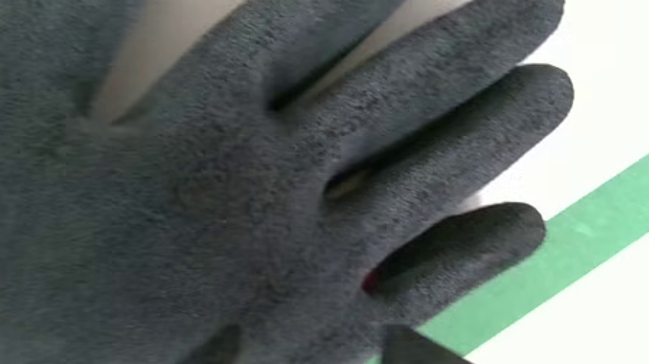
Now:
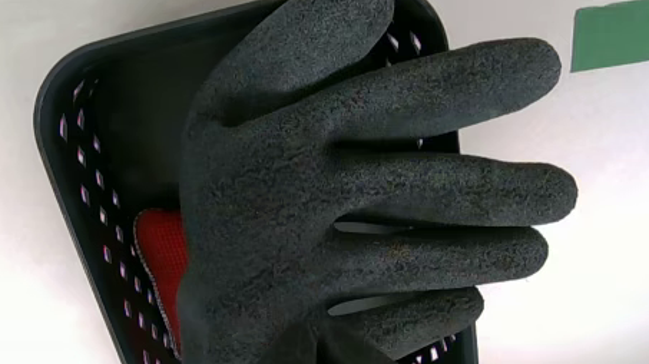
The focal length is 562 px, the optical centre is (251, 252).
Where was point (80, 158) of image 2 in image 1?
out of view
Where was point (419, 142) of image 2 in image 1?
moved
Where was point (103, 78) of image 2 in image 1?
out of view
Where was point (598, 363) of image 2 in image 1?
out of view
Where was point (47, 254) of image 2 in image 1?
out of view
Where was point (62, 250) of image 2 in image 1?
out of view
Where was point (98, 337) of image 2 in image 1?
out of view
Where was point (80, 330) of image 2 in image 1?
out of view
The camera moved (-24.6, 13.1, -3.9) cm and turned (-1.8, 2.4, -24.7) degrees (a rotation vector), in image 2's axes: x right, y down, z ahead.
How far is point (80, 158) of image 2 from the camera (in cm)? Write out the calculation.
Same point in image 1: out of view, so can't triangulate
Depth ≈ 19.9 cm
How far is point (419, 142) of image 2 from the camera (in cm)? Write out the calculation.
Same point in image 1: it moved, so can't triangulate
Depth ≈ 17.1 cm
